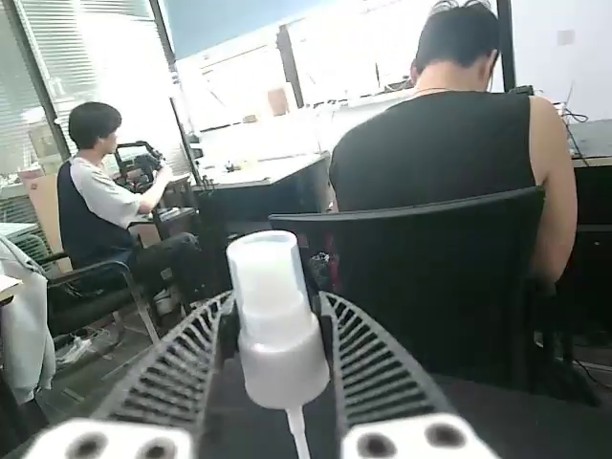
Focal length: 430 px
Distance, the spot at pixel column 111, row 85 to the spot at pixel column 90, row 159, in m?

Roughly 1.445 meters.

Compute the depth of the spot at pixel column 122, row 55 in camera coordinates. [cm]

Roughly 313.7 centimeters.

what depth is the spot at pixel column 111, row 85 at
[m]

Roughly 3.099 meters.

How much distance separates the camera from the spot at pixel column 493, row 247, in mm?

Roughly 661 millimeters.

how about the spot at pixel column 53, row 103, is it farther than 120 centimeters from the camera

Yes.

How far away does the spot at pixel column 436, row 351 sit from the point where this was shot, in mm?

Roughly 784 millimeters.

